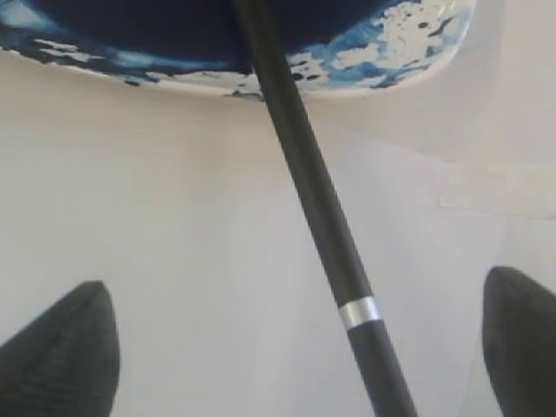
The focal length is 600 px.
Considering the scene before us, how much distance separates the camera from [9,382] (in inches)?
3.39

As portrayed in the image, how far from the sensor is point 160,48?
0.729 feet

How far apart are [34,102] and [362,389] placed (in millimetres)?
154

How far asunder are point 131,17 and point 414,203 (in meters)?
0.128

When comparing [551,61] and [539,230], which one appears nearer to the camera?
[539,230]

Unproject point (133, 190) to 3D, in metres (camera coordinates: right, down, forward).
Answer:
(-0.050, -0.006, 0.209)

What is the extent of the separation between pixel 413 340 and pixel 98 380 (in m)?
0.105

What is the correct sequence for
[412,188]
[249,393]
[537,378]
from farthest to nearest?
[412,188] > [249,393] > [537,378]

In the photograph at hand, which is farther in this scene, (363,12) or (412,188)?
(363,12)

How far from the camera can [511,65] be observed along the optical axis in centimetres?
22.7

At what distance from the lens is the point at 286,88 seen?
19.8 centimetres

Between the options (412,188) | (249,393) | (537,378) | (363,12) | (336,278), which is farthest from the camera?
(363,12)

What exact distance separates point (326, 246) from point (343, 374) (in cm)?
4.5

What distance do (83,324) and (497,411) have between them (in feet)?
0.415

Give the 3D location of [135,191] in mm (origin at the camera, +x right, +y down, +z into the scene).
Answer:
(-49, -6, 209)

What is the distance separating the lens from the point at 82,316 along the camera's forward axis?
0.346ft

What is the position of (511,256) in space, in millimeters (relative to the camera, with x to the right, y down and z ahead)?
(76, 15, 197)

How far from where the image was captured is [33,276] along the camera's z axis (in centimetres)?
19.7

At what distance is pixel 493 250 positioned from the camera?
0.198 m

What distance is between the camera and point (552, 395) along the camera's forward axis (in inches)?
3.71

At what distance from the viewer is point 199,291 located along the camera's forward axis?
7.64 inches

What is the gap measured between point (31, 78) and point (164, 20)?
0.055 metres
